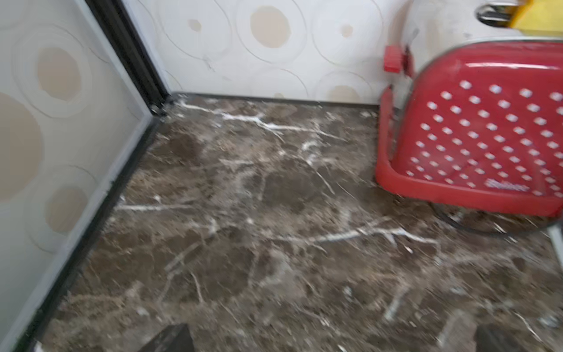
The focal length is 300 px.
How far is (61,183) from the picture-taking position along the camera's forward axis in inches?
16.56

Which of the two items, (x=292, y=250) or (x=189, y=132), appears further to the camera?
(x=189, y=132)

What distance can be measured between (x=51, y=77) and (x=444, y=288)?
19.75 inches

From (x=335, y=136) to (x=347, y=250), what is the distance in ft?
0.546

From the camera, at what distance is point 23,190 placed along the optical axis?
0.378 m

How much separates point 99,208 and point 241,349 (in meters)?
0.259

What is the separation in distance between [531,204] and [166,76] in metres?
0.563

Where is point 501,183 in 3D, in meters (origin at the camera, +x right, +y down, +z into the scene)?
(0.239, 0.008, 0.286)

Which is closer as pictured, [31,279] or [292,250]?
[292,250]

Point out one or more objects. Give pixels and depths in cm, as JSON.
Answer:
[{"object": "red toaster", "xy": [531, 136], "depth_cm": 23.3}]

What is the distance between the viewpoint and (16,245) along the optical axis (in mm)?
376

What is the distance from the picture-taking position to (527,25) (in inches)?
8.58

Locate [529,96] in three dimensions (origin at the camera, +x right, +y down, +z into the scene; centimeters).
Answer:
(20.1, -6.1, 20.9)

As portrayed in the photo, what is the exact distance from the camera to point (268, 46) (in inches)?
17.98

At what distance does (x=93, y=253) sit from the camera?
37.4 cm

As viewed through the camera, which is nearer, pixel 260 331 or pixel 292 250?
pixel 260 331

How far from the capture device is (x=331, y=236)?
0.342 meters

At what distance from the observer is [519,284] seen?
278 millimetres
